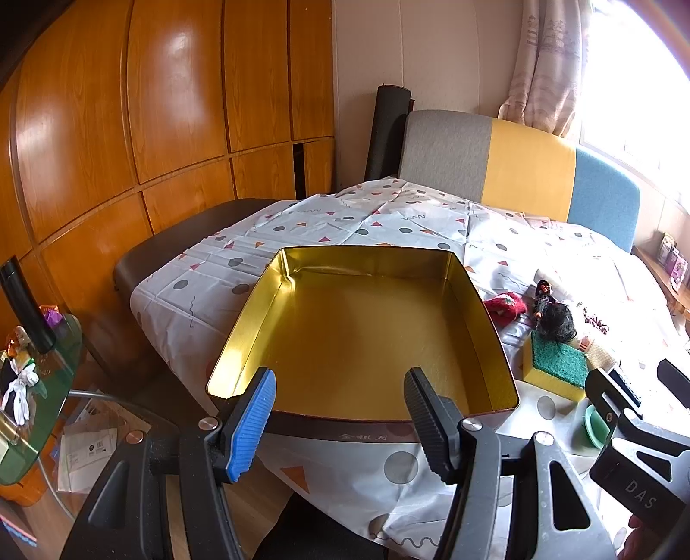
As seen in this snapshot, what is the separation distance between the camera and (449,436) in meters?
0.070

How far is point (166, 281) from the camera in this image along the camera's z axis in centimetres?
44.6

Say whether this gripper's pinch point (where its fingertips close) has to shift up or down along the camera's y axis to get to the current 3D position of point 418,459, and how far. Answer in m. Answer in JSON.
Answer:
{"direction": "down", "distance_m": 0.106}

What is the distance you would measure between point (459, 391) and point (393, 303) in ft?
0.518

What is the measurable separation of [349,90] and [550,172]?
1127 millimetres

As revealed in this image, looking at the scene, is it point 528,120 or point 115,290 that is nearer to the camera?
point 115,290

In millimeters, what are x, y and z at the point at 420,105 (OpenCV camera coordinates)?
(408, -991, 1026)

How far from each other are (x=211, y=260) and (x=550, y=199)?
114.7 centimetres

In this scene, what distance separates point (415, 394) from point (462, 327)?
26.1 centimetres

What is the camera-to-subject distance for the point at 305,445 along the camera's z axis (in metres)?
0.219

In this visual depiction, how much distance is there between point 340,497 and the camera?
183 millimetres

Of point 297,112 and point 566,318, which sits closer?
point 566,318

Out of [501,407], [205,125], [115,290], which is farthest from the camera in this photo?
[205,125]

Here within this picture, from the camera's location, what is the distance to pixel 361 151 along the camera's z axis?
1.352m

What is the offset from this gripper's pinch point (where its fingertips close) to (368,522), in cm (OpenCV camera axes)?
(2.5, 15.4, 3.6)

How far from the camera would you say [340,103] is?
48.09 inches

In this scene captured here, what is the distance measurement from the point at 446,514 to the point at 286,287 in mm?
368

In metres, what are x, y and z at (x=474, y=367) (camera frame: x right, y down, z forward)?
(0.155, 0.077, 0.272)

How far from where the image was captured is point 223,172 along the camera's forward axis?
0.857 meters

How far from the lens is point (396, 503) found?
0.560 feet

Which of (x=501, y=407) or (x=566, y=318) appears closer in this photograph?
(x=501, y=407)

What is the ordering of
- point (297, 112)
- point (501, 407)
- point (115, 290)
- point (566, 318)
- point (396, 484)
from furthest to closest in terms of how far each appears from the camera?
point (297, 112) > point (115, 290) > point (566, 318) > point (501, 407) > point (396, 484)

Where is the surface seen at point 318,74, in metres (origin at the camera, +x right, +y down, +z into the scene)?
(-0.111, -1.206, 1.022)

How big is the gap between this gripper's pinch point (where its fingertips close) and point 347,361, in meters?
0.166

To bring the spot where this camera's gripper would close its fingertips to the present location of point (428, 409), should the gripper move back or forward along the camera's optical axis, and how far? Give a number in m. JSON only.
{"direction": "back", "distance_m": 0.045}

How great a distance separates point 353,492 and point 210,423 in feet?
0.564

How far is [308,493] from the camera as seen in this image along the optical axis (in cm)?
19.3
